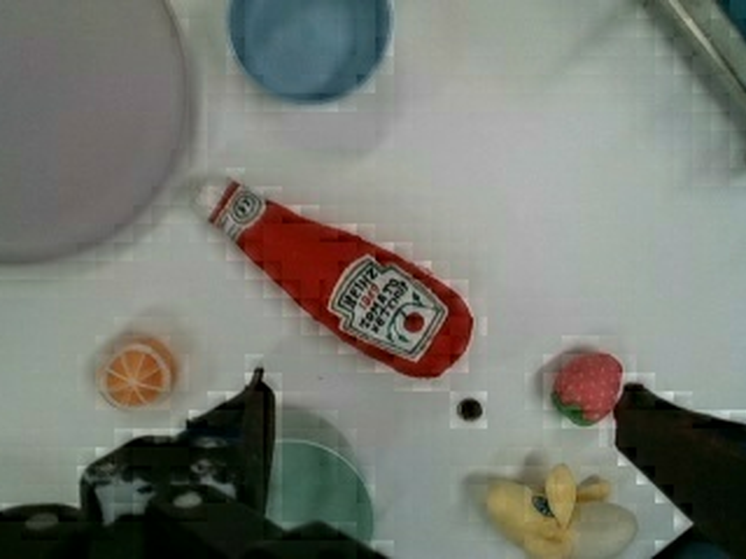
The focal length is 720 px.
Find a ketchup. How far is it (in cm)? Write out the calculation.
Position in the image: (364, 292)
Edge pixels: (202, 205), (464, 351)
Size in pixels = sqrt((464 - 202)^2 + (351 - 205)^2) = 300 px
Real size ≈ 20.6 cm
Distance = focal length * real size / size in pixels = 720 * 20.6 / 300 = 49.4 cm
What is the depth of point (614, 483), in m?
0.505
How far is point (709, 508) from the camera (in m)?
0.134
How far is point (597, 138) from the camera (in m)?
0.525
